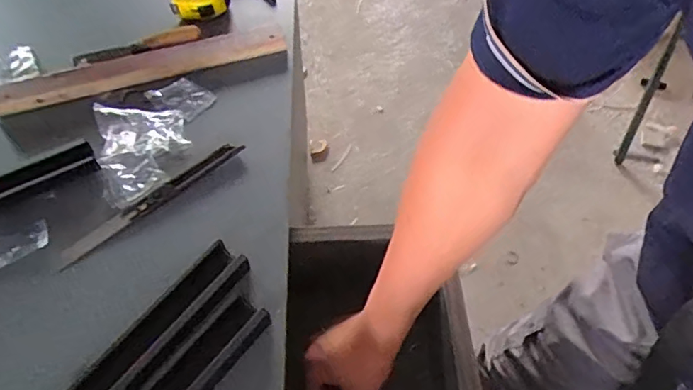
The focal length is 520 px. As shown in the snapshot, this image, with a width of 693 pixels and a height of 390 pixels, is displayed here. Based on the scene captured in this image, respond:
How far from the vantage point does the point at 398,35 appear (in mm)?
2595

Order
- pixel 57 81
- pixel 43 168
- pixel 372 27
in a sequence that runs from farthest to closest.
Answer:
pixel 372 27
pixel 57 81
pixel 43 168

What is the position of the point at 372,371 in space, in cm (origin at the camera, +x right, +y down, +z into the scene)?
(2.4, 16.4, 48.4)

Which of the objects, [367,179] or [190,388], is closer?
[190,388]

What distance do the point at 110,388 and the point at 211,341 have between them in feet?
0.261

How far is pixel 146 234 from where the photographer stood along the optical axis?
51.6cm

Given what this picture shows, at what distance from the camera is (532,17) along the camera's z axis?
0.920 ft

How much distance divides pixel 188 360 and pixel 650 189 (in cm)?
161.0

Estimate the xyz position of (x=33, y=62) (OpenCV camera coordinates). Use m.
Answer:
(-0.403, -0.170, 0.673)

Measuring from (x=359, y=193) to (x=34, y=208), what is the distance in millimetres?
1167

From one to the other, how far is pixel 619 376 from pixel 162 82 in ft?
2.033

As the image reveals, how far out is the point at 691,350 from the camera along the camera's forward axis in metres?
0.390

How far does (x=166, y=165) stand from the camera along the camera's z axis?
1.853 feet

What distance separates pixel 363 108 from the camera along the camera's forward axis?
204.0 cm

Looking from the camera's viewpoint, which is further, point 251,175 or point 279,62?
point 279,62

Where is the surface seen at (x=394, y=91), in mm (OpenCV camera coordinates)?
(196, -426, 2147)

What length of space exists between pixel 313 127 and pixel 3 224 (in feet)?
4.779

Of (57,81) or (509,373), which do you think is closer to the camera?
(57,81)

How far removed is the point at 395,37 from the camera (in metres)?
2.557

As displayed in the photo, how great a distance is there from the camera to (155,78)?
0.669 metres

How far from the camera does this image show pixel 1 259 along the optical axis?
48.5 centimetres

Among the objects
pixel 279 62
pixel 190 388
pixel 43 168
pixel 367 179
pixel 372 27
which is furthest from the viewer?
pixel 372 27

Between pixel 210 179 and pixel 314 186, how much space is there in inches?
43.33
